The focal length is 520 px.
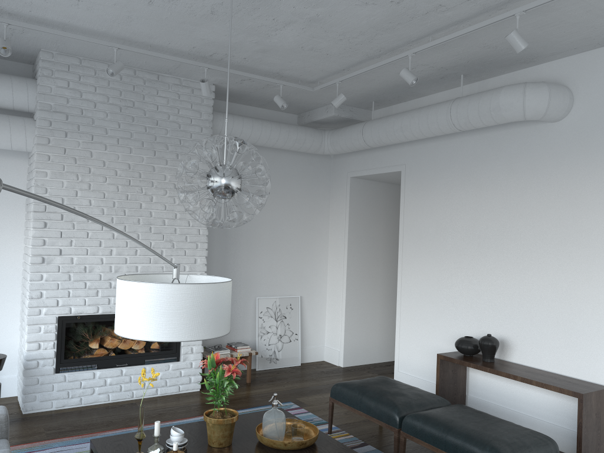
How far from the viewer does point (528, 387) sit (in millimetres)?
4500

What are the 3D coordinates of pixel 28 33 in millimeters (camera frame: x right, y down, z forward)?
(-2252, -1583, 4299)

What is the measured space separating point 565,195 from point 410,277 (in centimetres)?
193

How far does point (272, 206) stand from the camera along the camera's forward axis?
6587 mm

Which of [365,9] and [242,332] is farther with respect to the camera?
[242,332]

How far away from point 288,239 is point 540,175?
320 cm

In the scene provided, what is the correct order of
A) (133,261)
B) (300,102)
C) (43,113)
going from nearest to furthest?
(43,113) < (133,261) < (300,102)

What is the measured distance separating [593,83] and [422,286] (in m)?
2.51

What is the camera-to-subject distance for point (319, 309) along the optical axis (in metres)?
6.98

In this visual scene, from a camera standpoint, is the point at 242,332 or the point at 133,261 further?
the point at 242,332

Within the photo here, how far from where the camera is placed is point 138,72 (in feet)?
16.7

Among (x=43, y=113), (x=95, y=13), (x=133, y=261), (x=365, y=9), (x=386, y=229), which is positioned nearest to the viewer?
(x=365, y=9)

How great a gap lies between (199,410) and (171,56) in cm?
320

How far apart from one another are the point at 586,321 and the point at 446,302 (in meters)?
1.42

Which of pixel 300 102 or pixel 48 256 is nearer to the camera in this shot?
pixel 48 256

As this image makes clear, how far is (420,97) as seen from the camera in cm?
573

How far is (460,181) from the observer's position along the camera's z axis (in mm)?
5220

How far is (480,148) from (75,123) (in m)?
3.80

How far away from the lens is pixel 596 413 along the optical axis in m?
3.77

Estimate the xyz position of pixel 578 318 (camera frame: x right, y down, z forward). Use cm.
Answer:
(220, 73, 416)

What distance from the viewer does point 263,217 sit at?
6512 mm

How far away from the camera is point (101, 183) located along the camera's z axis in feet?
16.1

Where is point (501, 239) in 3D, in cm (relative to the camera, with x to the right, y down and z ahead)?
(183, 12, 479)
